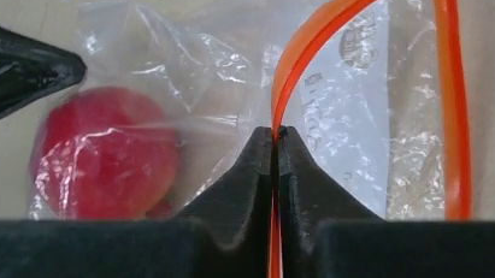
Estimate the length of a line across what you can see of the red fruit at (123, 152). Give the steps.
Actual size ≈ 7.5 cm
Edges: (34, 152), (177, 152)
Size in the image = 177 - 34 = 143 px
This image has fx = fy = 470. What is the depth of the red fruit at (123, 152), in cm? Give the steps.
Distance from the camera = focal length × actual size / size in the image = 470 × 7.5 / 143 = 24.7 cm
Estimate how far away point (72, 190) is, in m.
0.238
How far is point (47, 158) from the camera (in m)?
0.246
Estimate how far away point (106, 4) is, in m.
0.348
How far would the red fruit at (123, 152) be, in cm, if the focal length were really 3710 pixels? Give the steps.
Distance from the camera = focal length × actual size / size in the image = 3710 × 7.5 / 143 = 194.6 cm
